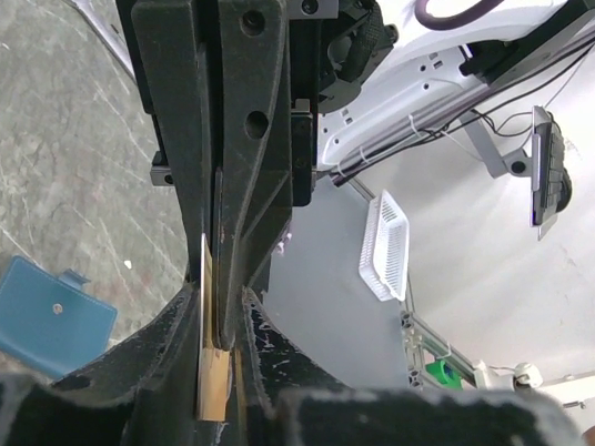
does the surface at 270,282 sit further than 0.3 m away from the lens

yes

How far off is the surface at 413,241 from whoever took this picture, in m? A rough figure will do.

1.58 m

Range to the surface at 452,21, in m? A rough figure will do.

0.36 m

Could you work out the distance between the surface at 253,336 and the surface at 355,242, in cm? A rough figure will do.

86 cm

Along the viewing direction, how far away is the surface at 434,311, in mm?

1965 mm

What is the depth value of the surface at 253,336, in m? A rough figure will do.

0.10 m

